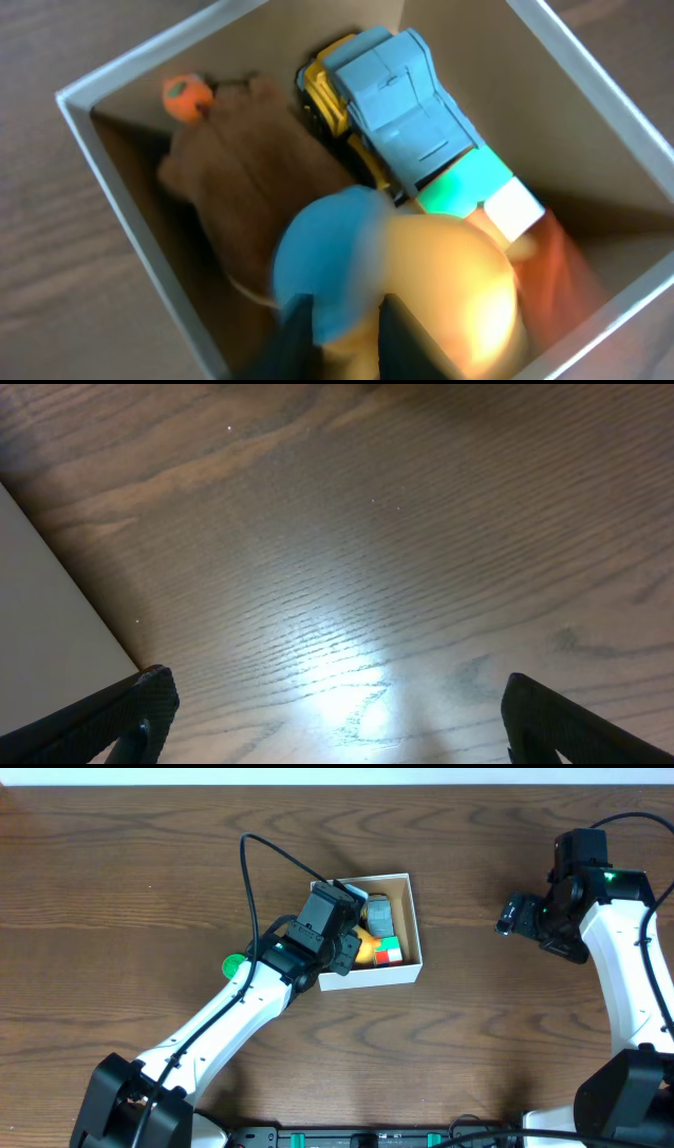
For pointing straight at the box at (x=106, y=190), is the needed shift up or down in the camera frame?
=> up
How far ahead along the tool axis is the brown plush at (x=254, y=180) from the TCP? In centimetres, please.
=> about 5.0 centimetres
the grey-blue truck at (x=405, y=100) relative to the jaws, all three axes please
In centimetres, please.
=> 3.3 centimetres right / 3.8 centimetres up / 9.6 centimetres forward
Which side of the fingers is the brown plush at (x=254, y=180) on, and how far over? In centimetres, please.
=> 3.2 centimetres left
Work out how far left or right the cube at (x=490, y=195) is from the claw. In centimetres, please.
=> 7.4 centimetres right
